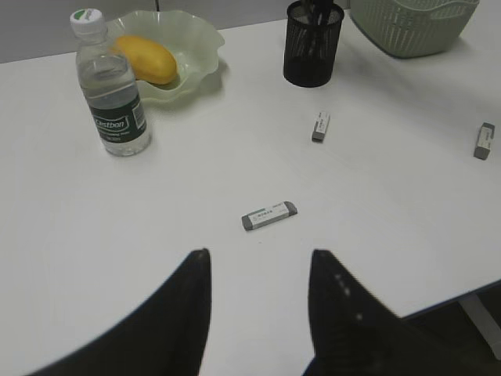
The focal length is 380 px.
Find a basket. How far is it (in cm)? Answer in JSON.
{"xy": [405, 27], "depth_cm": 64.8}
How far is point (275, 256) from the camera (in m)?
0.410
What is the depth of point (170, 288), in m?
0.092
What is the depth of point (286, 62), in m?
0.626
